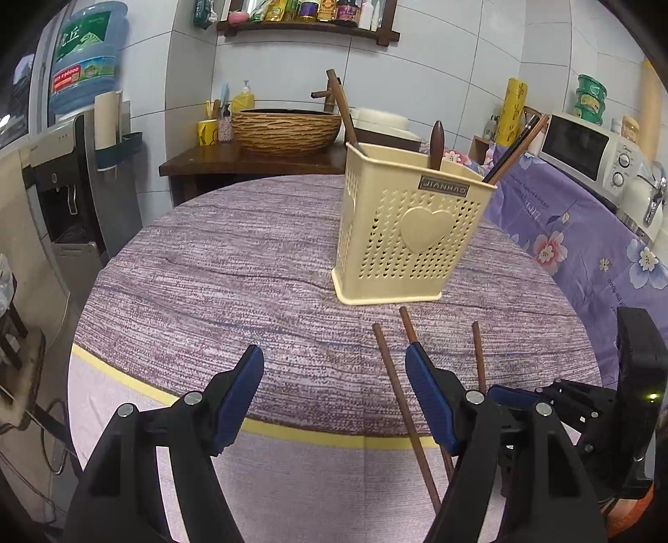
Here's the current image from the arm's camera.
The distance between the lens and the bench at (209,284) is 26.3 cm.
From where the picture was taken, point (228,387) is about 8.2 cm away.
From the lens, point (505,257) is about 41.5 cm away.
